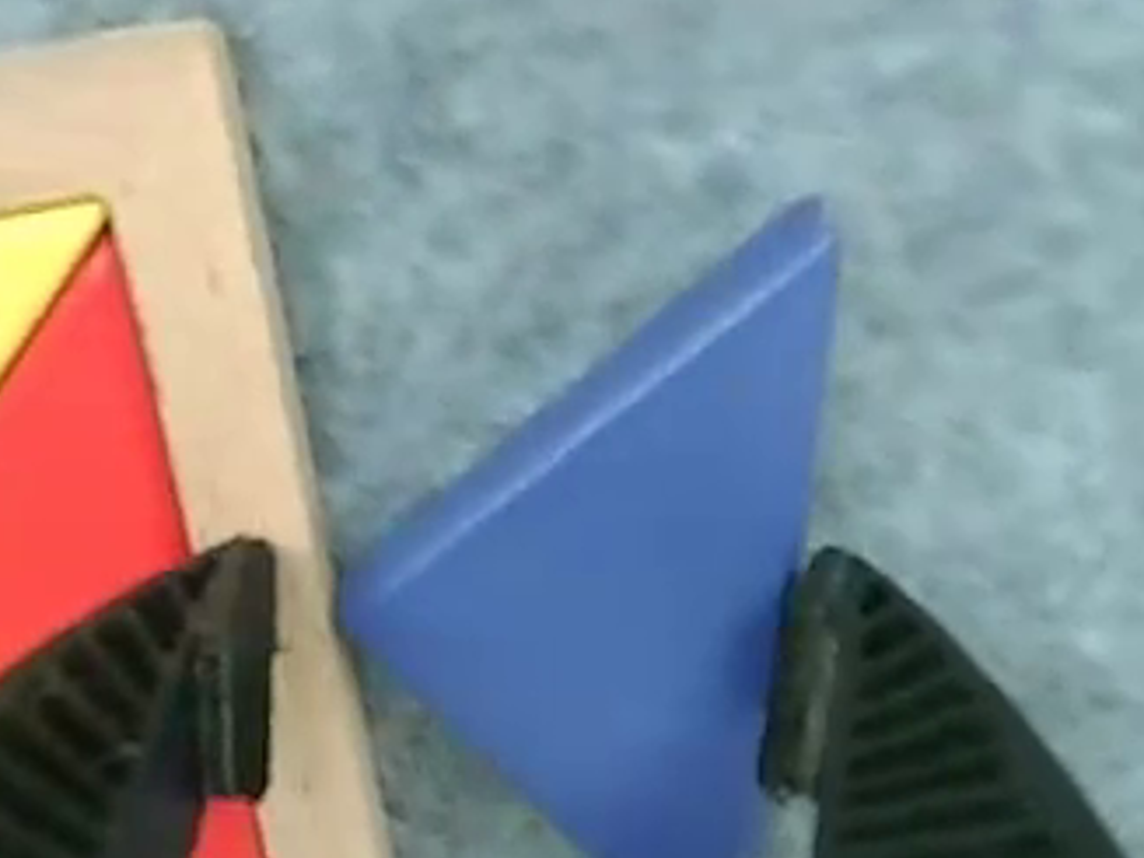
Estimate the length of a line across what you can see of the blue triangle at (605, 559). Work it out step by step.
Physical size ~ 2.9 cm
Edge pixels: (393, 528), (787, 587)
Size in the image = sqrt((787 - 393)**2 + (587 - 528)**2) = 398 px
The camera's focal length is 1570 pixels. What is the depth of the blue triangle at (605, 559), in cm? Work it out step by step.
Depth = focal length * physical size / size in the image = 1570 * 2.9 / 398 = 11.4 cm
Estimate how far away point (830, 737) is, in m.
0.10
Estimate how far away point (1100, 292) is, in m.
0.12
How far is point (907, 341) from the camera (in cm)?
11.8
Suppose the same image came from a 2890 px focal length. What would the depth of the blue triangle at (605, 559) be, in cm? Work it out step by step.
Depth = focal length * physical size / size in the image = 2890 * 2.9 / 398 = 21.1 cm
